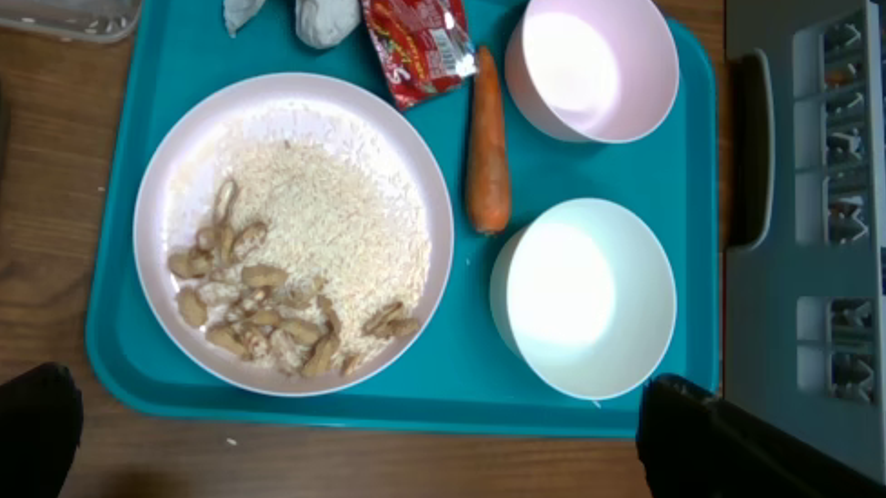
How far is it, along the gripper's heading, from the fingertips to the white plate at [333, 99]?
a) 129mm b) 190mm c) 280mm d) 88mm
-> c
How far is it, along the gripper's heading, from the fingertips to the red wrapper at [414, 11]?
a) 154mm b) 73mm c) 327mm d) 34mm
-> c
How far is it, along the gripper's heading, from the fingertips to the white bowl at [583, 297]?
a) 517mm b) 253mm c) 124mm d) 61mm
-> b
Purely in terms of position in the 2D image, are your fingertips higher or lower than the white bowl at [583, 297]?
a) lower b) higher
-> a
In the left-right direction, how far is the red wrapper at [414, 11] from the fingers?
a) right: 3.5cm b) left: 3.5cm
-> a
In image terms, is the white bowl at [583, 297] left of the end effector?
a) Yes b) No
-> b
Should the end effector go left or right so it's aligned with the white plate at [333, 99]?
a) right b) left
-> b
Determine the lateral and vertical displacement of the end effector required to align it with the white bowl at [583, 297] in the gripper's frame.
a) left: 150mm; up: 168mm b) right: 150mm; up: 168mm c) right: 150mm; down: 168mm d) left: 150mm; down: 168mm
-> c
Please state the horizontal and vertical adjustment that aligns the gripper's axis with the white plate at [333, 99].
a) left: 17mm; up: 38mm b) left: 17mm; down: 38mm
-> b
